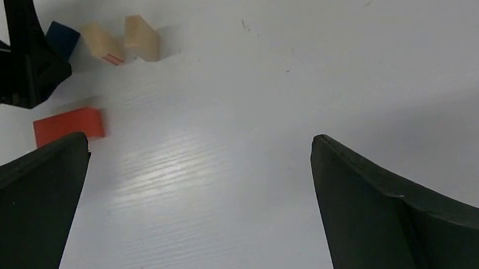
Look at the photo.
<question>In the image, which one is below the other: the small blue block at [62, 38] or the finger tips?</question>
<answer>The finger tips.</answer>
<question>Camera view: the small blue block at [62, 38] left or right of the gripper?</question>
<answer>Left.</answer>
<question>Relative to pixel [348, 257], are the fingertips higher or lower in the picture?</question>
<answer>Higher.</answer>
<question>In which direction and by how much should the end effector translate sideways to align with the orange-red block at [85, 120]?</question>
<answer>11.7 centimeters to the left.</answer>
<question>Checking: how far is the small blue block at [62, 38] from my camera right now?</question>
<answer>About 40.9 centimeters.</answer>
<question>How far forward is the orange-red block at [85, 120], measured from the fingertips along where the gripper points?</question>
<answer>About 14.0 centimeters.</answer>
